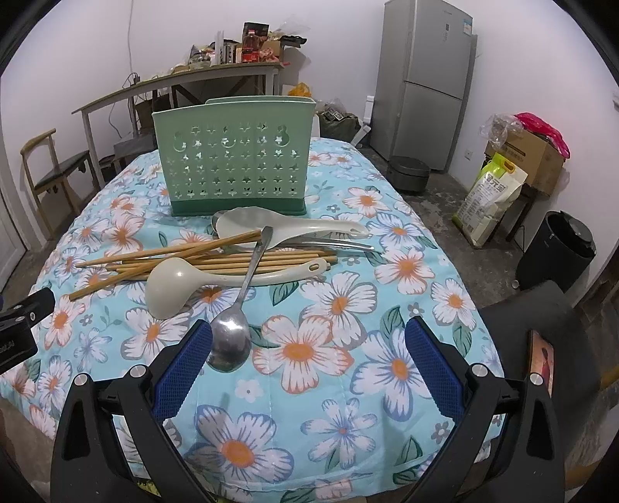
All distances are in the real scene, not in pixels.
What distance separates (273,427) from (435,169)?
7.503ft

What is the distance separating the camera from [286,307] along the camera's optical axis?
7.68 inches

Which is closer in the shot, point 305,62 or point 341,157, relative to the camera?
point 341,157

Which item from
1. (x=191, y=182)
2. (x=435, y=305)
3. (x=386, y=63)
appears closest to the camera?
(x=435, y=305)

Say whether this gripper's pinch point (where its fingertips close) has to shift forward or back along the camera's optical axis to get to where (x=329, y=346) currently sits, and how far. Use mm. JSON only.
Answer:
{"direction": "forward", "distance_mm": 42}

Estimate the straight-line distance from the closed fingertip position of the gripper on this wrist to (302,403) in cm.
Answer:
6.1

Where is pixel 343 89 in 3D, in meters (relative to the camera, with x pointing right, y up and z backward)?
(0.346, 1.562, -1.818)

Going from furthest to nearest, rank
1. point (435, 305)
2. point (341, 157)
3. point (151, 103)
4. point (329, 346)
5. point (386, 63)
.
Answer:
1. point (386, 63)
2. point (151, 103)
3. point (341, 157)
4. point (435, 305)
5. point (329, 346)

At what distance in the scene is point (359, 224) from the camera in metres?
0.276

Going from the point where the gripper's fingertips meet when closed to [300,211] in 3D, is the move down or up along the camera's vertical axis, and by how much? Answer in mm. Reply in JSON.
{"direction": "up", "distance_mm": 93}

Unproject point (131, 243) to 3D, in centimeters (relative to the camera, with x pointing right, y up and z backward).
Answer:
(-20.7, 1.4, -22.6)

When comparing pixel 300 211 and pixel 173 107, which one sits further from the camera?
pixel 173 107

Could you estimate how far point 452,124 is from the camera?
154.0cm

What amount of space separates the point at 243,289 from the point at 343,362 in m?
0.103

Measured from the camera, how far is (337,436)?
0.387 feet

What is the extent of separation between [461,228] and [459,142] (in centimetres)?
112.4

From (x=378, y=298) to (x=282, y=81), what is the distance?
2.277 meters

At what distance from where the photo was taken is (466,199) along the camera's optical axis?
1121 millimetres

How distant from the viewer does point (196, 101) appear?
59.95 inches

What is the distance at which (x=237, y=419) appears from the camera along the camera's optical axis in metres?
0.122

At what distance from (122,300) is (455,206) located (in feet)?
5.875

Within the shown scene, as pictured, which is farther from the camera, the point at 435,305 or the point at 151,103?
the point at 151,103

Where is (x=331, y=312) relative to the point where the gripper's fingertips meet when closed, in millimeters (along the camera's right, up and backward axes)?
(20, -11, -64)

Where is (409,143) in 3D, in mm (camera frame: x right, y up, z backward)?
(842, 916, -1663)

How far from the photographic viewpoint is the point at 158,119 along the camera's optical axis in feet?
0.635

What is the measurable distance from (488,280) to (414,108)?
4.508 feet

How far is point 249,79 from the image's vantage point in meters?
1.449
